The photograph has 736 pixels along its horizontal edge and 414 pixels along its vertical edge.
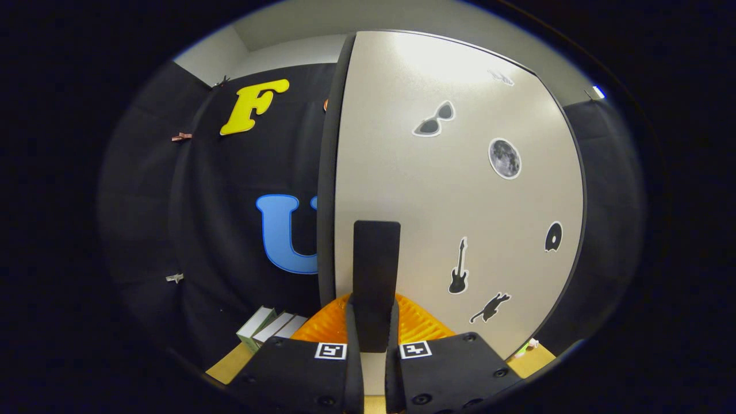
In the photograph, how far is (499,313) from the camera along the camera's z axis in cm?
15.2

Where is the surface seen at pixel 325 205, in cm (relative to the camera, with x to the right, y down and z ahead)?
(-3.9, -0.8, 15.1)

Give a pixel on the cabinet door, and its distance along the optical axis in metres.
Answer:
(448,190), 0.143 metres

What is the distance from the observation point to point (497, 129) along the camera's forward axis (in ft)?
0.454

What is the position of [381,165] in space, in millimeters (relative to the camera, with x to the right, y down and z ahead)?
(7, -44, 143)

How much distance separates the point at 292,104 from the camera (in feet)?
1.841

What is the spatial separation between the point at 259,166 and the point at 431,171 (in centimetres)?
63.7

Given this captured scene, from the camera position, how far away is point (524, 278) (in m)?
0.147

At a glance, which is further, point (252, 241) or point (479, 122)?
point (252, 241)

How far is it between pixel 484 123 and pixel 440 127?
0.051 m

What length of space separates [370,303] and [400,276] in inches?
1.60

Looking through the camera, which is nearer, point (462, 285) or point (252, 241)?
point (462, 285)

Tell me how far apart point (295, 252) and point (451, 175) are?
580 millimetres

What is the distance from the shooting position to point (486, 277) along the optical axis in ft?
0.484

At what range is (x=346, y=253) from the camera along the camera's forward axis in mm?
149

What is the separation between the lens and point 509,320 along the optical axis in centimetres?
15.3

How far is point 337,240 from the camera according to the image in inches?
5.89

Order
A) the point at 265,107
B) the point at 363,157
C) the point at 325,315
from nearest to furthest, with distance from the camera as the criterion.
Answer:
the point at 325,315, the point at 363,157, the point at 265,107

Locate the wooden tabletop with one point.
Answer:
(227, 363)
